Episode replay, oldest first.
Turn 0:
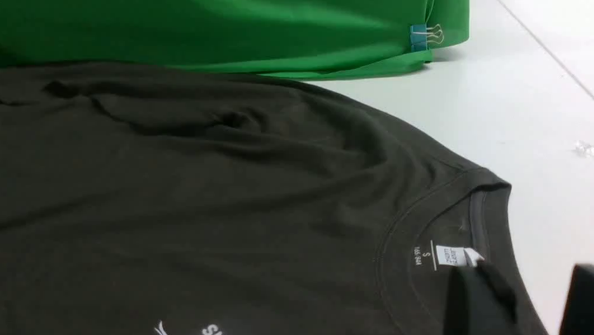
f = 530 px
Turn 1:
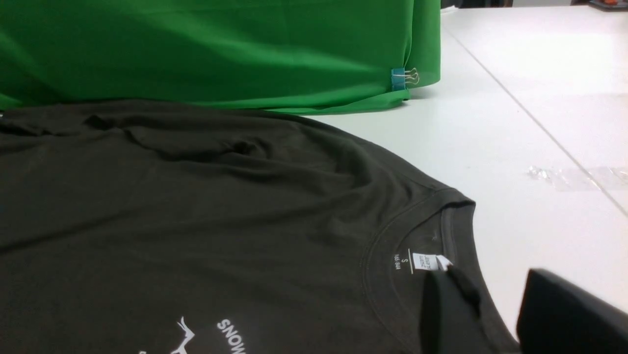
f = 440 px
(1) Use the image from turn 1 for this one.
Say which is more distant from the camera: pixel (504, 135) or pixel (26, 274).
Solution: pixel (504, 135)
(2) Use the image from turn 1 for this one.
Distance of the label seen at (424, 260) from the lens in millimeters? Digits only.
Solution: 376
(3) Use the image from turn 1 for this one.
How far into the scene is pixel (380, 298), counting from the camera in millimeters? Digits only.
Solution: 338
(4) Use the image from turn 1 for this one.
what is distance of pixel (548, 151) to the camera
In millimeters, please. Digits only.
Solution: 556
